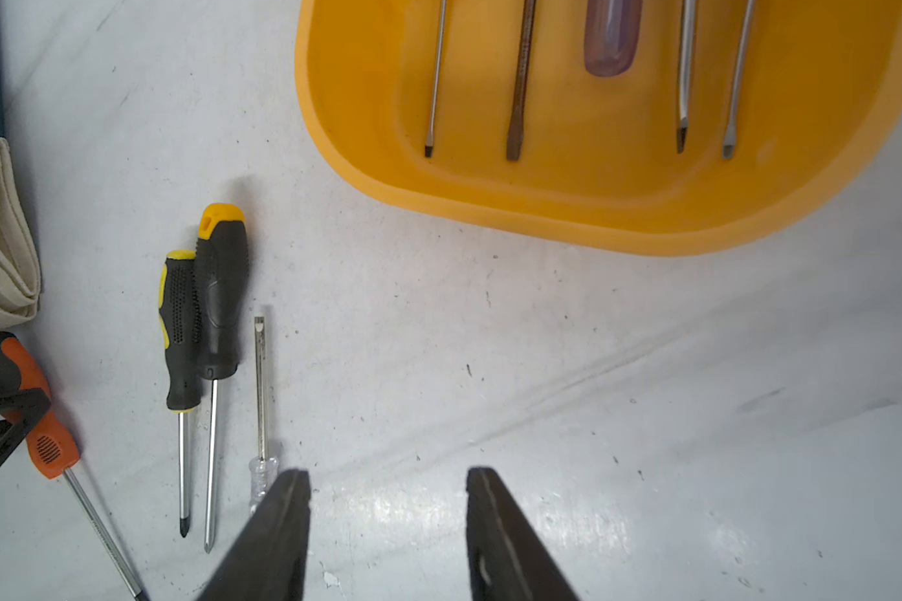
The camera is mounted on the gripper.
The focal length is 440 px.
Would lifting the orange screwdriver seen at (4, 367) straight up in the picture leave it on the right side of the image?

no

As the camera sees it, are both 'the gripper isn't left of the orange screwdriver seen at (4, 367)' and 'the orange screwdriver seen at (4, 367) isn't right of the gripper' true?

yes

